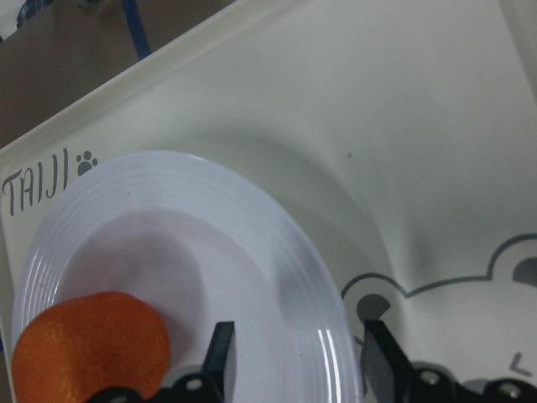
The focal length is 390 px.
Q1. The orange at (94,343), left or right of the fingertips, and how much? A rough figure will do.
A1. Best guess: 10 cm to the left.

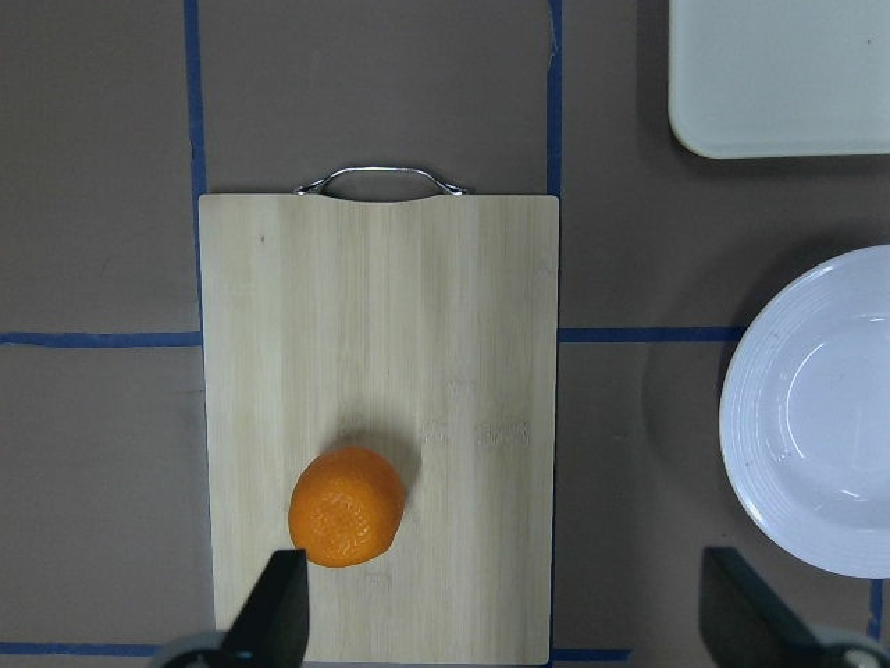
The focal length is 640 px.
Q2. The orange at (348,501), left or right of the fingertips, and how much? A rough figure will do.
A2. Best guess: 7 cm to the left.

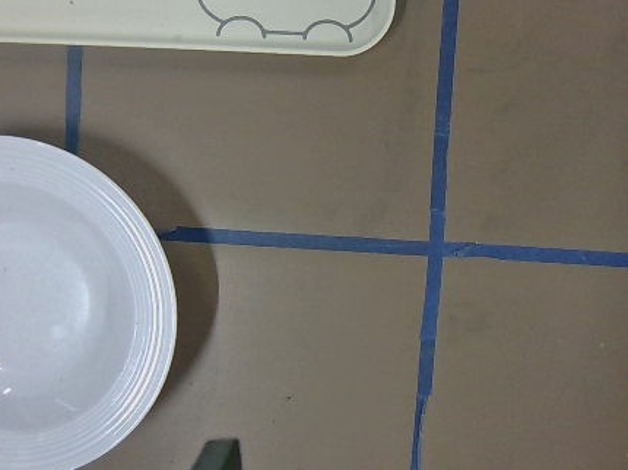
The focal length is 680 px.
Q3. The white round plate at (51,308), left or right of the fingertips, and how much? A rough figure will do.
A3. Best guess: 24 cm to the left.

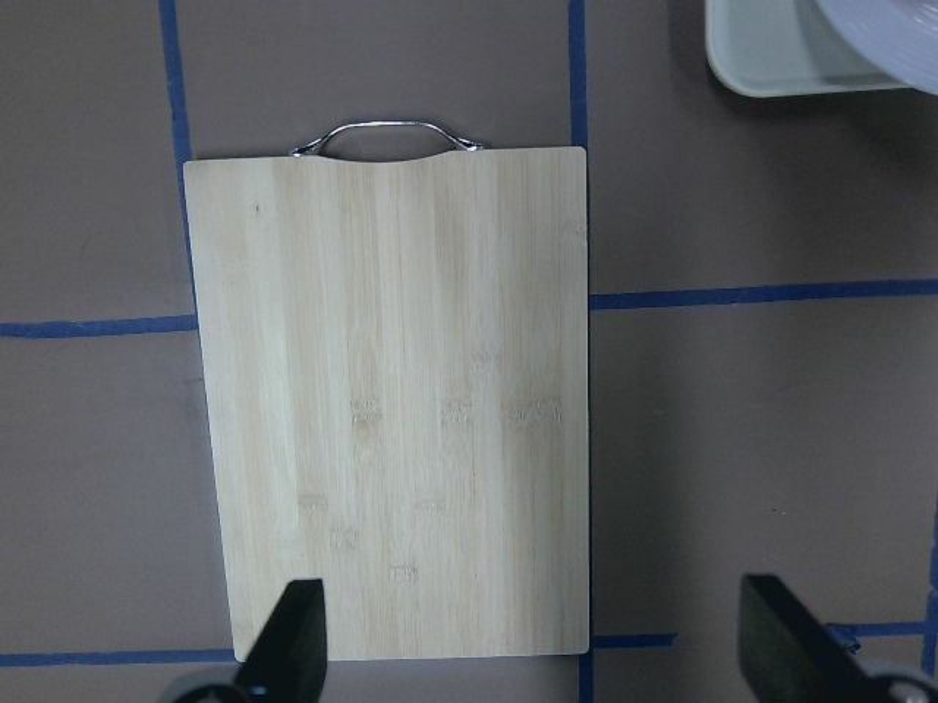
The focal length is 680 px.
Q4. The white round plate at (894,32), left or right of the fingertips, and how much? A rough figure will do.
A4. Best guess: 23 cm to the right.

